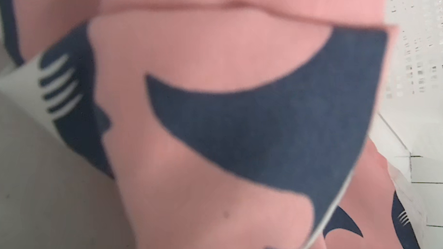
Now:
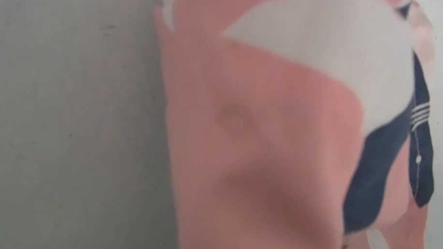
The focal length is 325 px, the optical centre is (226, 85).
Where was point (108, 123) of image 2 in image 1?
[62, 177]
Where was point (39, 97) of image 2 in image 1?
out of view
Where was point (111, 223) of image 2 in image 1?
out of view
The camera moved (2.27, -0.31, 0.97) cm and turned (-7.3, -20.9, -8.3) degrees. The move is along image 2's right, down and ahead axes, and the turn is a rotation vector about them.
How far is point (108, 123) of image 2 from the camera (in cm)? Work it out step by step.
Same point in image 1: (62, 177)
Lens distortion: small, but non-square pixels can throw off triangulation
Depth ≈ 9.8 cm
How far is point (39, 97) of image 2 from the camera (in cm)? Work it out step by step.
Same point in image 1: out of view, so can't triangulate
Depth ≈ 8.8 cm
